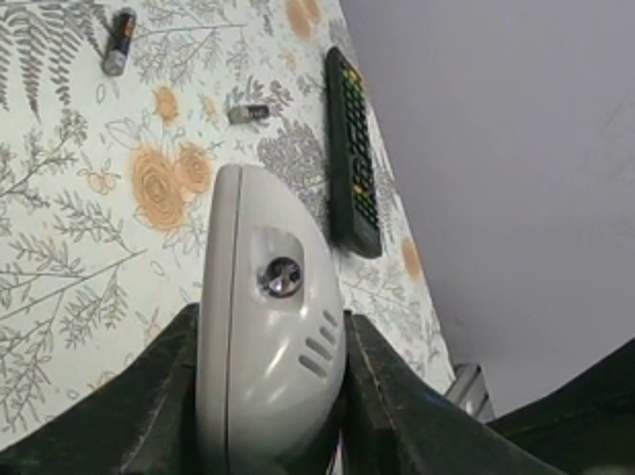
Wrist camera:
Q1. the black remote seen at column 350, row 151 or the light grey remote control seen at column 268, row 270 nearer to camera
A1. light grey remote control

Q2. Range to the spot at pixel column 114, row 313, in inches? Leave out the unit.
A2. 14.2

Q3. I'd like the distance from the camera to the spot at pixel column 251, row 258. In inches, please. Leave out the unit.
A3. 4.5

